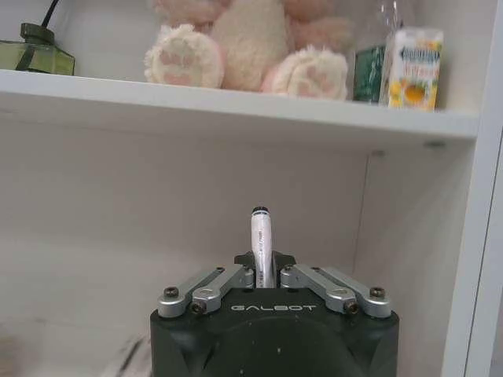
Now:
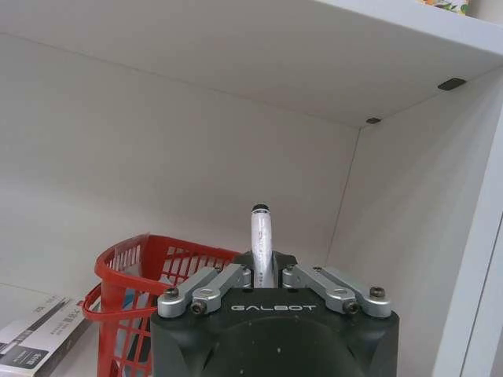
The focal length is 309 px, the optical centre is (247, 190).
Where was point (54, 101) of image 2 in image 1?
[101, 174]
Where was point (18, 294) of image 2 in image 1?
[101, 336]
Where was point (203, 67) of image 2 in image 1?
[221, 135]
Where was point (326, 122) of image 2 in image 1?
[336, 154]
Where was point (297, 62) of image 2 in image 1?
[300, 135]
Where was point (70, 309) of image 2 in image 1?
[145, 348]
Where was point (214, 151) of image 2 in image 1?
[240, 195]
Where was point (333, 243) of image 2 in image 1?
[357, 262]
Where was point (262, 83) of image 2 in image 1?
[274, 140]
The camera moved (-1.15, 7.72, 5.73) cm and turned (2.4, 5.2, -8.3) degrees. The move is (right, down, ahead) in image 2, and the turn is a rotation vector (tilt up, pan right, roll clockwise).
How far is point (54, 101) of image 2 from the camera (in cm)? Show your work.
Match in image 1: (101, 174)
Lens distortion: small
Without the rotation = (101, 174) rotated by (-2.4, -5.2, 8.3) degrees = (69, 163)
Shift in y = 163 - 101 = 62 px
Pixels from centre = 163 - 190 = -27 px
Depth = (focal length * move down - pixels from centre * move ahead) / shift = (309 * 7.72 - (-27) * 5.73) / 62 = (2385.48 - (-154.71)) / 62 = 2540.19 / 62 = 41.0 cm
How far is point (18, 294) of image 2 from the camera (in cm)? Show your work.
Match in image 1: (101, 336)
Lens distortion: small
Without the rotation = (101, 336) rotated by (-2.4, -5.2, 8.3) degrees = (39, 334)
Shift in y = 334 - 294 = 40 px
Pixels from centre = 334 - 190 = 144 px
Depth = (focal length * move down - pixels from centre * move ahead) / shift = (309 * 7.72 - 144 * 5.73) / 40 = (2385.48 - 825.12) / 40 = 1560.36 / 40 = 39.0 cm
